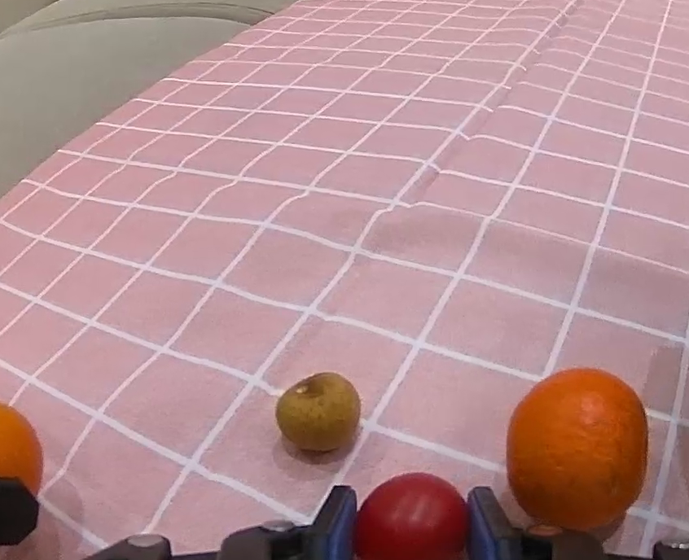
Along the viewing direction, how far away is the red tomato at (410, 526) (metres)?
0.120 metres

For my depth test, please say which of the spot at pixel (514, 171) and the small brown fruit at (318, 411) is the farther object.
the spot at pixel (514, 171)

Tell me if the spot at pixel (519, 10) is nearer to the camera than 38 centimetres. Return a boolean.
false

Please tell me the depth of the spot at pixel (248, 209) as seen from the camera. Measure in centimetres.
31.3 centimetres

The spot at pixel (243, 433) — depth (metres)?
0.207 metres

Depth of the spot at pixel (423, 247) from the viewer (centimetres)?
27.1 centimetres

